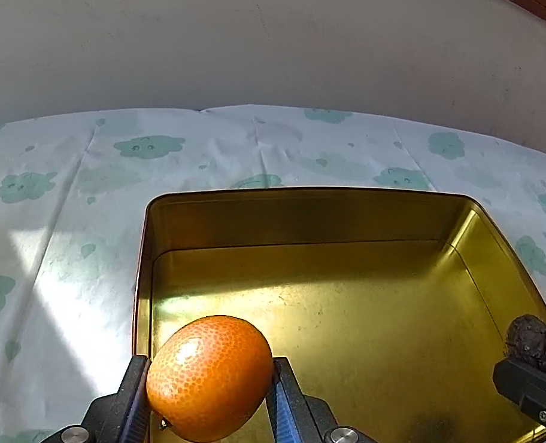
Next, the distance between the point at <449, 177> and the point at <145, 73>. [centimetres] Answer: 42.1 centimetres.
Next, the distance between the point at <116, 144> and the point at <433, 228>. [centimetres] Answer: 29.5 centimetres.
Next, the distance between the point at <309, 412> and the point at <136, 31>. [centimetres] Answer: 51.5 centimetres.
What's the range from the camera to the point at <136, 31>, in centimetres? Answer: 44.2 centimetres.
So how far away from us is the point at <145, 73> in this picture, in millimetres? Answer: 483 millimetres.
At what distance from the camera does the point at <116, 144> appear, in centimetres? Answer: 33.5 centimetres.
